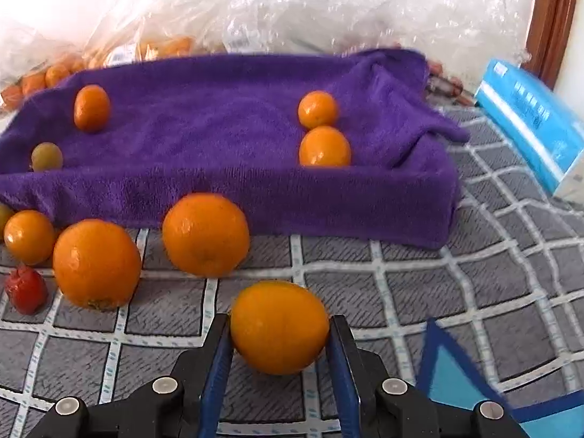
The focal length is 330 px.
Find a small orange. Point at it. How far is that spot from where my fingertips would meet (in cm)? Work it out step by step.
Where the fingertips would meet: pixel (282, 331), depth ~ 12.9 cm
Small orange: pixel (325, 145), depth ~ 18.4 cm
Ahead = object depth - fingertip depth = 18.4 - 12.9 = 5.5 cm
Right of the fingertips ~ 2.5 cm
Down from the fingertips ~ -9.2 cm
Straight-line distance = sqrt(ahead**2 + right**2 + down**2) = sqrt(5.5**2 + 2.5**2 + (-9.2)**2) = 11.0 cm
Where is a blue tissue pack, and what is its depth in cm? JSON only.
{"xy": [553, 136], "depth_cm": 18.9}
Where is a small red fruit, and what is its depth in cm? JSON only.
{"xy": [26, 290], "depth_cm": 12.8}
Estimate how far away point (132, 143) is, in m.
0.230
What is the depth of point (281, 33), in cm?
30.4
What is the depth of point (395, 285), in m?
0.155
